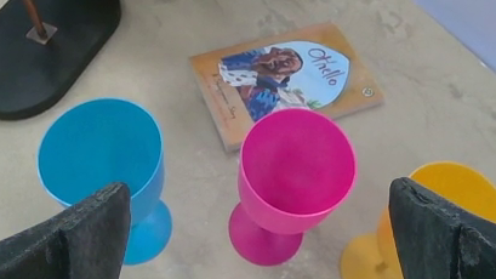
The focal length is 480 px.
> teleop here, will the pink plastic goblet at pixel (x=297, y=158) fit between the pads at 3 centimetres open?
No
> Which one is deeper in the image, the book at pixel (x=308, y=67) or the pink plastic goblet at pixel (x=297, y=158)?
The book
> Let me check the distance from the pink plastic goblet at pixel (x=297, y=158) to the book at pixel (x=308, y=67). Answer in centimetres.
Approx. 21.0 centimetres
